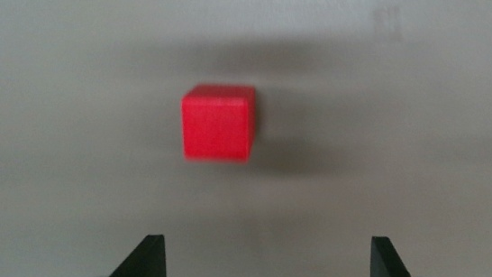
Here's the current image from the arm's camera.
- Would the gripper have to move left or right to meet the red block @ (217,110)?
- The answer is left.
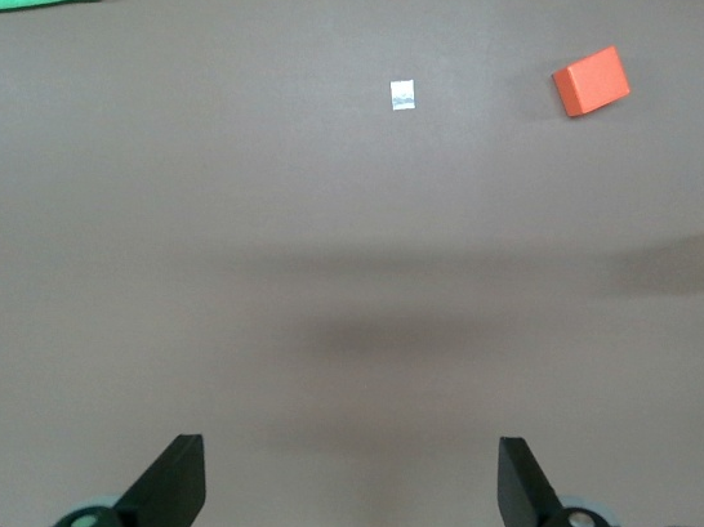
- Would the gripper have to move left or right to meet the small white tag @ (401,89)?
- The answer is right.
